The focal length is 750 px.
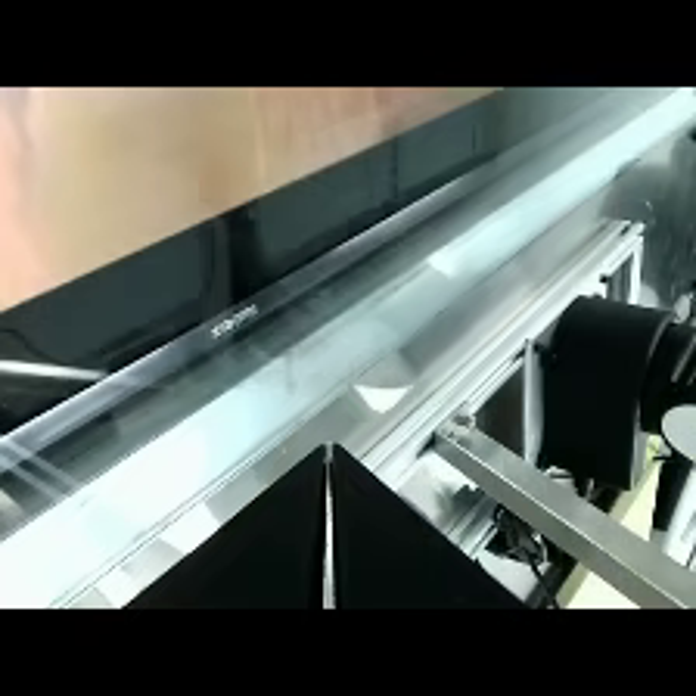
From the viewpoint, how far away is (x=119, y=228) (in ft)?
0.95

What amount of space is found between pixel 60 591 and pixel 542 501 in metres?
0.25

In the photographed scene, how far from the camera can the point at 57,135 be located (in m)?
0.26

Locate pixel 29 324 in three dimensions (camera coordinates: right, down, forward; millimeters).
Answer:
(-106, -13, 270)

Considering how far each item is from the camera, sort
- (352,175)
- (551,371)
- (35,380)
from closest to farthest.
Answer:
(35,380)
(352,175)
(551,371)

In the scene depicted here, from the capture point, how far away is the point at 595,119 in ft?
1.98

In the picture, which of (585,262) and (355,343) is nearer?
(355,343)

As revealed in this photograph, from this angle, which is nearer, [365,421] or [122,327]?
[122,327]

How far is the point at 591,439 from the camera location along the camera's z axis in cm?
56.5

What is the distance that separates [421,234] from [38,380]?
0.824 feet

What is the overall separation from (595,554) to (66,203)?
0.30 meters

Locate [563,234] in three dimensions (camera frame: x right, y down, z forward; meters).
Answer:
(0.193, -0.101, 0.602)

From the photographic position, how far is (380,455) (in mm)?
430

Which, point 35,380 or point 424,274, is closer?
point 35,380

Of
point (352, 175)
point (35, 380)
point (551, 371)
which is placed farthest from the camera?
point (551, 371)

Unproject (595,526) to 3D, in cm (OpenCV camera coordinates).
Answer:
(14.0, 8.7, 38.7)

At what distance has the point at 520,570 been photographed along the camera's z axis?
64.9 centimetres

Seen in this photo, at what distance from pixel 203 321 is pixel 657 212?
61.9 cm

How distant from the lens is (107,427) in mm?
304

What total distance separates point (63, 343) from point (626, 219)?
59.7 cm

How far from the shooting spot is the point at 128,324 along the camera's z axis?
30.4 centimetres

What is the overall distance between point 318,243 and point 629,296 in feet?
1.52

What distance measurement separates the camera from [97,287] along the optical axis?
288mm
